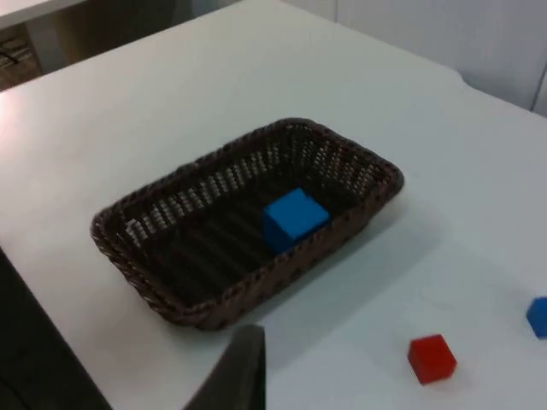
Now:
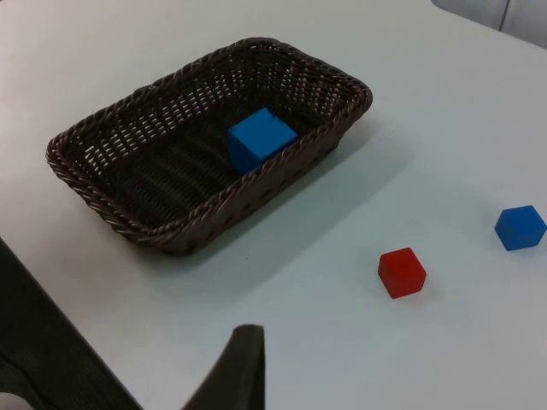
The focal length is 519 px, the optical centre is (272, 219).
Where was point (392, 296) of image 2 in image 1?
[421, 382]
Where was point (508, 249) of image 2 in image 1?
[538, 337]
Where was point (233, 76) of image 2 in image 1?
[270, 153]
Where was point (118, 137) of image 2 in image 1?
[158, 210]
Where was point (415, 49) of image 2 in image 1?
[446, 127]
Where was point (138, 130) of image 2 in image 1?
[177, 204]
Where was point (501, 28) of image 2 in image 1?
[533, 107]
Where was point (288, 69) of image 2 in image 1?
[322, 148]
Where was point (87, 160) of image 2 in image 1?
[128, 232]
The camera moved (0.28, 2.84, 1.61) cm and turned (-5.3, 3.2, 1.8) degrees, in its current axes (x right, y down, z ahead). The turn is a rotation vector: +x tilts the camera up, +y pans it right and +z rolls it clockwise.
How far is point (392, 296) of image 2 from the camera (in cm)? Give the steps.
Match in image 1: (421, 382)
Lens distortion: small
Corrected for the turn = (421, 382) rotated by (5.3, -3.2, -1.8) degrees = (391, 325)
Parallax in y = 325 - 296 = 29 px
Pixels from centre = 325 - 219 = 106 px
Depth = (focal length * move down - pixels from centre * move ahead) / parallax = (519 * 2.84 - 106 * 1.61) / 29 = (1473.96 - 170.66) / 29 = 1303.3 / 29 = 44.9 cm
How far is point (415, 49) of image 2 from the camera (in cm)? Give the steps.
Match in image 1: (446, 127)
Lens distortion: small
Corrected for the turn = (446, 127) rotated by (5.3, -3.2, -1.8) degrees = (414, 73)
Parallax in y = 73 - 49 = 24 px
Pixels from centre = 73 - 219 = -146 px
Depth = (focal length * move down - pixels from centre * move ahead) / parallax = (519 * 2.84 - (-146) * 1.61) / 24 = (1473.96 - (-235.06)) / 24 = 1709.02 / 24 = 71.2 cm
